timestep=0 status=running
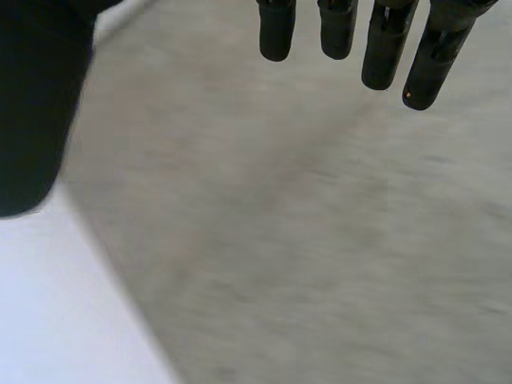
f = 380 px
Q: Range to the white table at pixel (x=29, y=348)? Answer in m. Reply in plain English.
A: I'd say 0.398 metres.
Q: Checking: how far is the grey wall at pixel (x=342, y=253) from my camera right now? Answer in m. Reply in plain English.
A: Roughly 0.616 metres from the viewpoint.
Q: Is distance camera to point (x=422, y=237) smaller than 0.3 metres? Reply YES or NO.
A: NO.
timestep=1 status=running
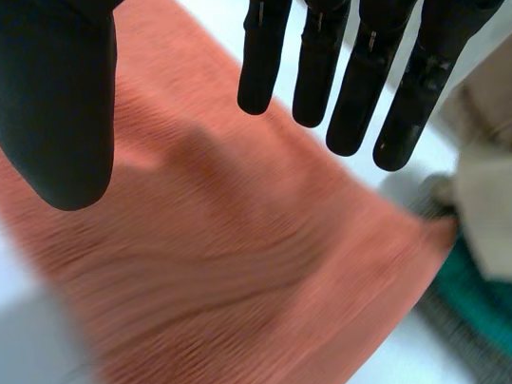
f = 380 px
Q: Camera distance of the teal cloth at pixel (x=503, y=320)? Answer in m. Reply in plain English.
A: I'd estimate 0.180 metres.
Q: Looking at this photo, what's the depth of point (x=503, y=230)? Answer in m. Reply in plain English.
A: Looks like 0.154 metres.
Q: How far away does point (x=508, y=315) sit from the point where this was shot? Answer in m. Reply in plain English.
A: I'd say 0.178 metres.
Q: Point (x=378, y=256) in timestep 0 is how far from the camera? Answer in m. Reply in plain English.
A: 0.600 metres from the camera.
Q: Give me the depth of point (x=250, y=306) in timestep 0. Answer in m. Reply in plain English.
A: Approximately 0.626 metres.
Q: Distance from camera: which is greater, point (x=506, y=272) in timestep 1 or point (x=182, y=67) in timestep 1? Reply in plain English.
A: The more distant is point (x=182, y=67) in timestep 1.
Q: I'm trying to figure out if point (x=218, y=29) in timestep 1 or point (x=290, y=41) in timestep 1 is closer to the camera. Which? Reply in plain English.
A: Point (x=218, y=29) in timestep 1, I think.
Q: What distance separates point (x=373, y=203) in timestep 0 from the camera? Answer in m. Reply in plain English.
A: About 0.629 metres from the camera.
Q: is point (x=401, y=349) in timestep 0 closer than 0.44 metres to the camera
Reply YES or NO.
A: NO.
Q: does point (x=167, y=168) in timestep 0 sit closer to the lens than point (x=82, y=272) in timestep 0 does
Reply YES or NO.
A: NO.
